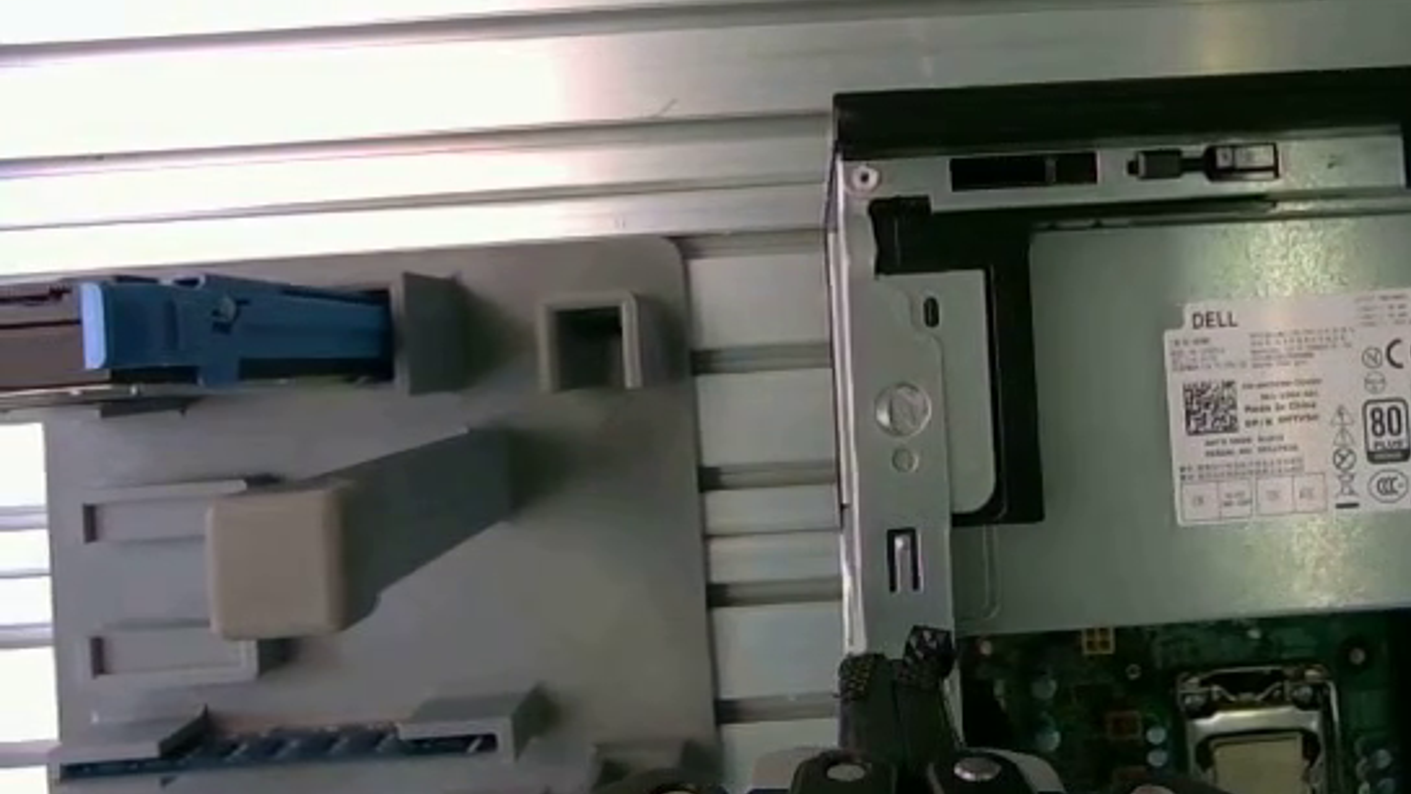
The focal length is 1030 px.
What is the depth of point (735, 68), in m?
0.355
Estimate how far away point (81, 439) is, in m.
0.341
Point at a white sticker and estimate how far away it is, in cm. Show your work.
Pixel: (1391, 400)
Endpoints: (1359, 294), (1373, 509)
Size in the image = √((1373 - 1359)² + (509 - 294)²) = 215 px
Physical size ≈ 4.1 cm
Depth = focal length · physical size / size in the image = 1030 · 4.1 / 215 = 19.6 cm
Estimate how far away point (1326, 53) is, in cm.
35.8
